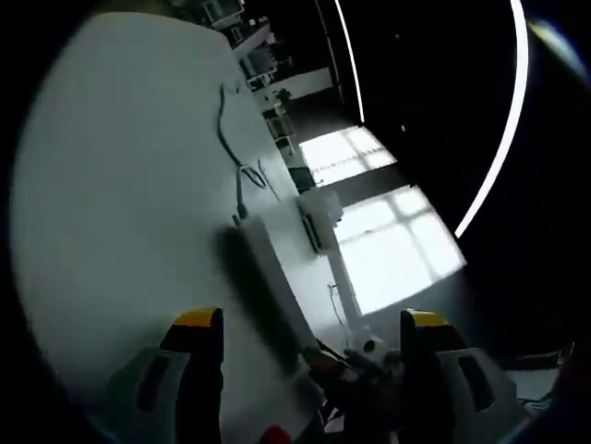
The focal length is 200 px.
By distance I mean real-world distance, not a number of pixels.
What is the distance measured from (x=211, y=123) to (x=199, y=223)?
0.634ft

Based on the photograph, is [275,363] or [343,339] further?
[343,339]

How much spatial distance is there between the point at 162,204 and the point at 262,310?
0.598 ft

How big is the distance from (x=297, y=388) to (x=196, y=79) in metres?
0.518

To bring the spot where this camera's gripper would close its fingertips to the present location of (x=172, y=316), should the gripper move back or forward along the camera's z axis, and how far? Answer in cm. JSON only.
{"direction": "back", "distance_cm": 3.0}

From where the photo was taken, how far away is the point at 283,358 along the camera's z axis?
225 mm

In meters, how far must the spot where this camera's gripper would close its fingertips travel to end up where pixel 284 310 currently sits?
0.111

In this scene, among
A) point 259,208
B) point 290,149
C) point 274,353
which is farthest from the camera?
point 290,149

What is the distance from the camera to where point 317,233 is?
47.23 inches

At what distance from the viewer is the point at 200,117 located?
223 millimetres

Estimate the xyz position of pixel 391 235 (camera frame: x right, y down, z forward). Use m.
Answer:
(1.280, 0.211, 2.805)

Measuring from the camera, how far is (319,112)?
16.832 feet

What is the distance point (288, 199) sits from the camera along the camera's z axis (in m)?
0.841

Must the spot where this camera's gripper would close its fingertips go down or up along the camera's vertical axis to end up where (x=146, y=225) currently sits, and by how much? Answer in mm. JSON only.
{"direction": "up", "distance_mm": 48}

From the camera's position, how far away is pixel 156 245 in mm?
105

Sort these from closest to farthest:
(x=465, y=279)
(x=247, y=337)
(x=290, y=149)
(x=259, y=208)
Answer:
(x=247, y=337), (x=259, y=208), (x=465, y=279), (x=290, y=149)

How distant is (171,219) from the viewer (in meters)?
0.130

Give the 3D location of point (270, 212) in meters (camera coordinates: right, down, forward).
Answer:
(-0.091, -0.023, 0.461)

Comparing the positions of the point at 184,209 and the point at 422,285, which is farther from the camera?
the point at 422,285

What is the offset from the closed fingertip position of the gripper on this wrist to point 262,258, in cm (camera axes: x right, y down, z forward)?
(-4.8, -0.9, 8.6)

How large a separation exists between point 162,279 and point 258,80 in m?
3.161

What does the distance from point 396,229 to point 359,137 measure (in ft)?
8.337

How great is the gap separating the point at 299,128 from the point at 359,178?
2.622 meters

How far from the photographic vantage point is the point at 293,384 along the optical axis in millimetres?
205

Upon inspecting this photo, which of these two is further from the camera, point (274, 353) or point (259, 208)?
point (259, 208)

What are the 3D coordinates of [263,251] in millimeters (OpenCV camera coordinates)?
(-49, 33, 210)

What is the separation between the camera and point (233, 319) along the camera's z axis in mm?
164
